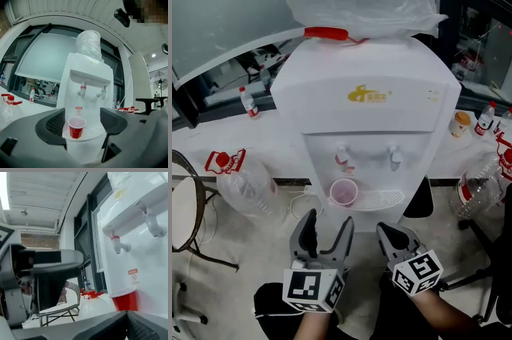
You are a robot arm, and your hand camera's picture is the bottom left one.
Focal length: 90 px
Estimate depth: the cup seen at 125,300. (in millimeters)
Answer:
187 millimeters
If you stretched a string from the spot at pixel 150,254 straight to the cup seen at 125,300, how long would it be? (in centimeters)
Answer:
13.2 centimeters
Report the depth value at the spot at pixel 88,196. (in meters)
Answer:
2.094 meters
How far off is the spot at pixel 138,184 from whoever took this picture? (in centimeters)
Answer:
17.9 centimeters
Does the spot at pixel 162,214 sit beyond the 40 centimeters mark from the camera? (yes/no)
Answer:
No
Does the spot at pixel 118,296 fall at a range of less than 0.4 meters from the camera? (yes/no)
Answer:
Yes
